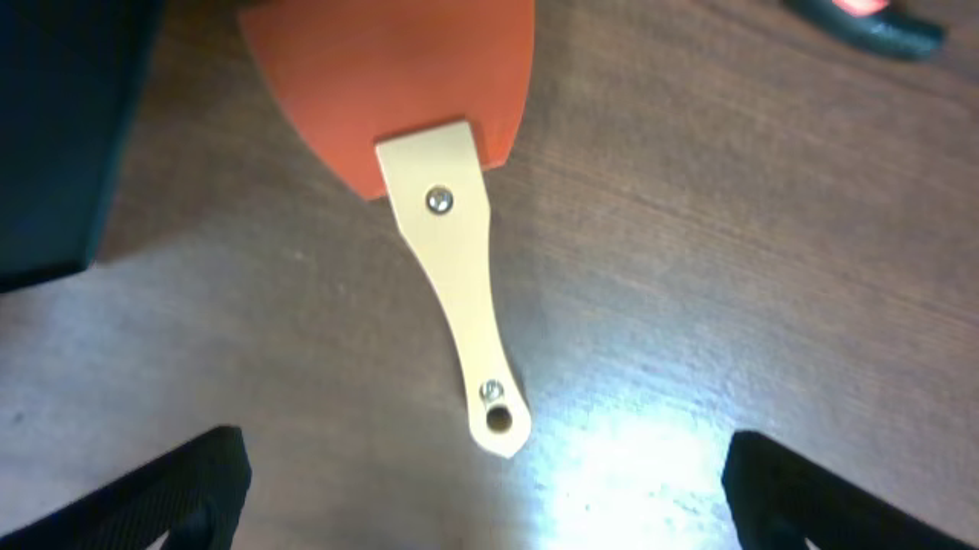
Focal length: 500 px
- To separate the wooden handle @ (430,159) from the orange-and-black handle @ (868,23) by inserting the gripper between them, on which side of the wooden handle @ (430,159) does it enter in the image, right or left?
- right
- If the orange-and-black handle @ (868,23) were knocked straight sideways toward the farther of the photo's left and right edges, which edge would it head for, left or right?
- left
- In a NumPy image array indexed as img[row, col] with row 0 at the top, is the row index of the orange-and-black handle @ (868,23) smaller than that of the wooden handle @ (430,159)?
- yes
